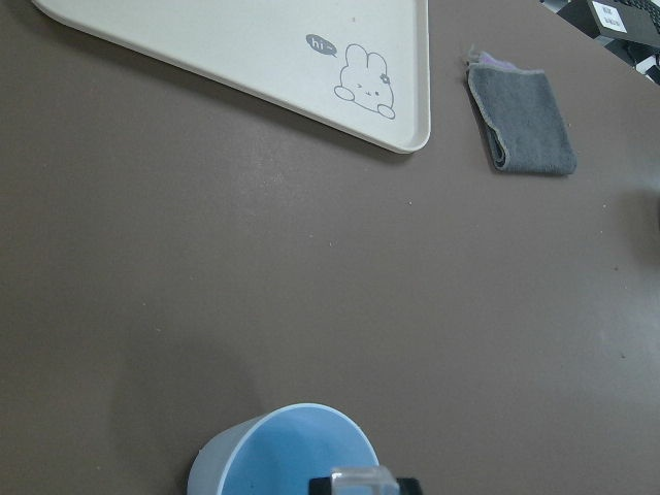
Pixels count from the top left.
The camera sees the spot at pixel (38, 451) at a depth of 22.0 cm.
When the spot at pixel (343, 449) and the spot at pixel (530, 340) are compared by camera distance, the farther is the spot at pixel (530, 340).
The vector from the spot at pixel (530, 340) to the spot at pixel (607, 96) has a length of 40.0 cm.
Going straight from the spot at pixel (38, 451) to the spot at pixel (343, 449) covers 14.1 cm.
From where the picture was taken, the spot at pixel (282, 441) is about 25.8 cm away.
The depth of the spot at pixel (65, 50) is 28.2 cm.
